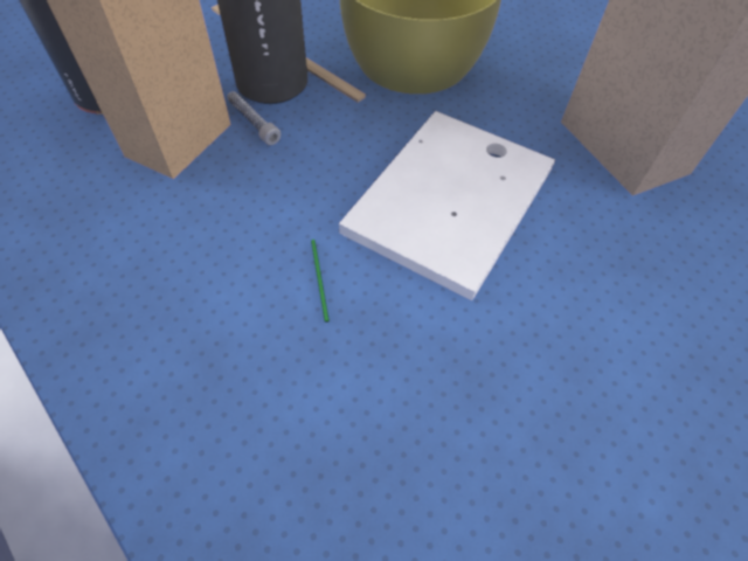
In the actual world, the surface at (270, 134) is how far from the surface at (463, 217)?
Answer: 17.3 cm
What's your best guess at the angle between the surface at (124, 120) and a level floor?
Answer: 90°
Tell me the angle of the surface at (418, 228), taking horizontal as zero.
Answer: 0°
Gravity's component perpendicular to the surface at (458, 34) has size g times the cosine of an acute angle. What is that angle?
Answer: 88°
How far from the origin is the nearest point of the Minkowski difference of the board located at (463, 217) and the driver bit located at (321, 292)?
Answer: 1.9 cm
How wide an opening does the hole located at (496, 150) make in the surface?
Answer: 1.7 cm
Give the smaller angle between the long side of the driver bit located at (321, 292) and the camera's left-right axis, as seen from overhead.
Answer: 79°
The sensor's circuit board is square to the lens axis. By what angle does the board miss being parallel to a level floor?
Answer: 34°
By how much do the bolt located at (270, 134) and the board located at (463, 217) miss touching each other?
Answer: 9.6 cm
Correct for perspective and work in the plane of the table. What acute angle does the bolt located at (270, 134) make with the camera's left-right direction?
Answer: 51°
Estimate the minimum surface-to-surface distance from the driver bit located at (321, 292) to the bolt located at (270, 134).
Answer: 10.7 cm
